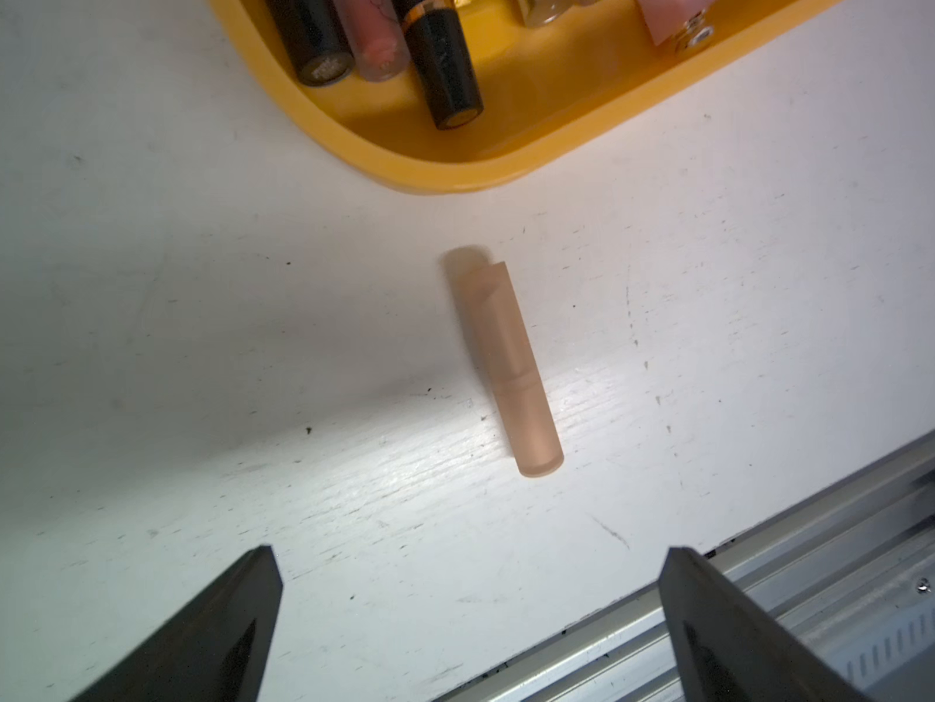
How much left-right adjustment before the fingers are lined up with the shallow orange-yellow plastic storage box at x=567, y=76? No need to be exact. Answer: The off-center distance of the shallow orange-yellow plastic storage box from the gripper centerline is 3 cm right.
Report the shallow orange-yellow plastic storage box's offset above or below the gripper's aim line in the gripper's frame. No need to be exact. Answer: In the gripper frame, the vertical correction needed to align with the shallow orange-yellow plastic storage box is 11 cm up.
